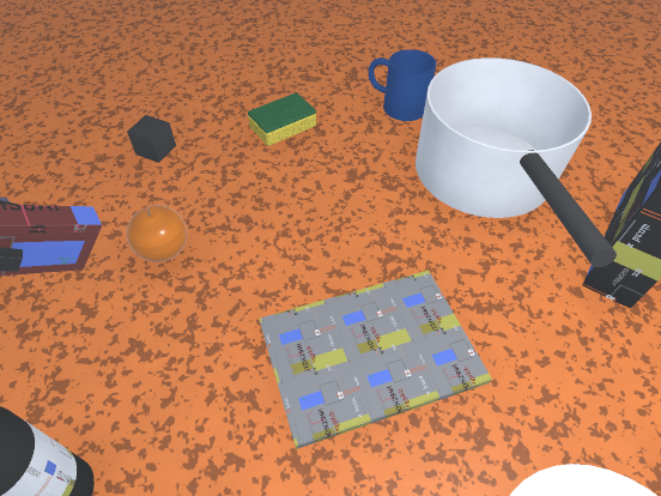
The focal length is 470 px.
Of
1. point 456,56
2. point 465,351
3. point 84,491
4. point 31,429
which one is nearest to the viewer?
point 31,429

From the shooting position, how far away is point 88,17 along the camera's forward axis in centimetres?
96.3

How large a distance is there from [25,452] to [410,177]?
0.542 metres

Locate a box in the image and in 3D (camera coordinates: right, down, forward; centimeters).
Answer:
(43, 236), at (-27.0, -1.1, 43.1)

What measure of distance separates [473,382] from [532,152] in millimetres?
265

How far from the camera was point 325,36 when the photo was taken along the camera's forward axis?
3.026ft

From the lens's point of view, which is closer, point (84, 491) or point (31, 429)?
point (31, 429)

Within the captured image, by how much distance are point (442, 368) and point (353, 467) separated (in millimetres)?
133

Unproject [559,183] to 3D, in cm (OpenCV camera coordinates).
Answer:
(23.7, -6.6, 49.5)

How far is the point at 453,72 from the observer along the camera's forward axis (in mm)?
661

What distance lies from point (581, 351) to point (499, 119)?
0.375 m

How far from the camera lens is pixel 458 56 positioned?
88.0cm

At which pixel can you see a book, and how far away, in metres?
(369, 356), 0.496 metres

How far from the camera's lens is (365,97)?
0.798 m

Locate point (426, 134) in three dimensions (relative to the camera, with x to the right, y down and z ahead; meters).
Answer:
(0.126, -0.148, 0.621)

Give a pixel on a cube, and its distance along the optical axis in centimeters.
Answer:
(151, 138), 65.8 centimeters

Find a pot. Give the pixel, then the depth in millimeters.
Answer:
(509, 121), 725 millimeters

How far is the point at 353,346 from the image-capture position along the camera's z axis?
1.649 feet

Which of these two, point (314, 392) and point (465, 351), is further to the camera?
point (465, 351)

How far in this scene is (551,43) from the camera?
0.912 m

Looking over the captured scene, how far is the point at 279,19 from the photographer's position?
3.158 ft
